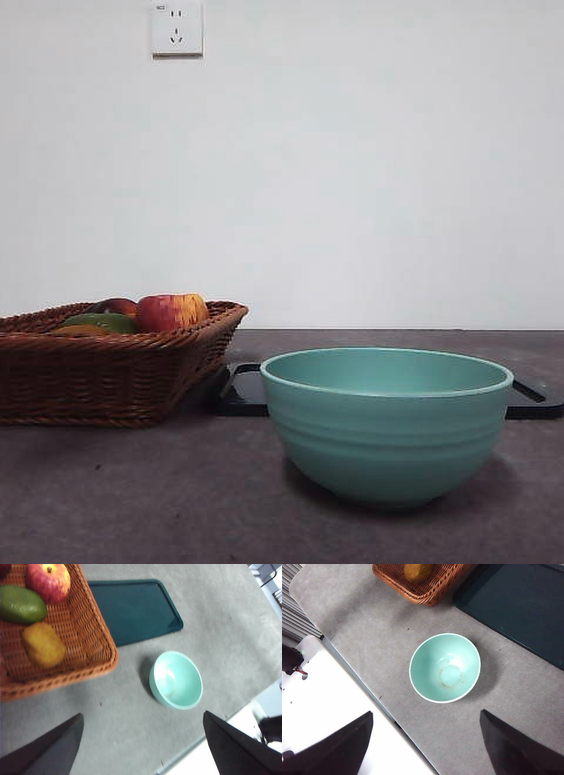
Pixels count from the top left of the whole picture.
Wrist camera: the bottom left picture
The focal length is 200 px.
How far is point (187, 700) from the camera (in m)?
0.423
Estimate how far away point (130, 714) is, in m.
0.385
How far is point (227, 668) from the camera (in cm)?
58.3
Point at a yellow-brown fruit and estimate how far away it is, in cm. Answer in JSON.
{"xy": [43, 645], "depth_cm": 29.6}
